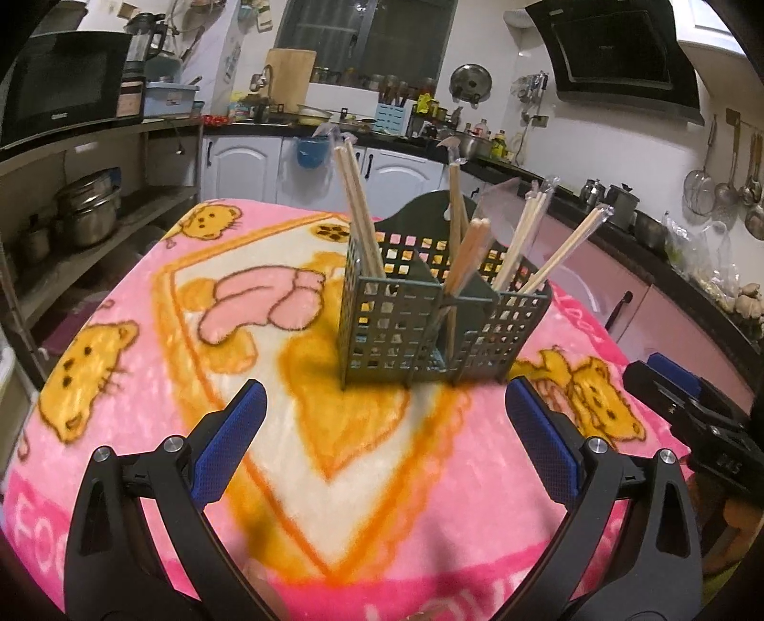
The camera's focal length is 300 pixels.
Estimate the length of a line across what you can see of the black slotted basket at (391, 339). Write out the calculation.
Physical span ≈ 17.4 cm
Opposite edges: (437, 191), (448, 381)
Span in the image = √((448 - 437)² + (381 - 191)²) = 190 px
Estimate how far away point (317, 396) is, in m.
0.230
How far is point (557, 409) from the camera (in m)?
0.263
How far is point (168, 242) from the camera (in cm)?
39.1
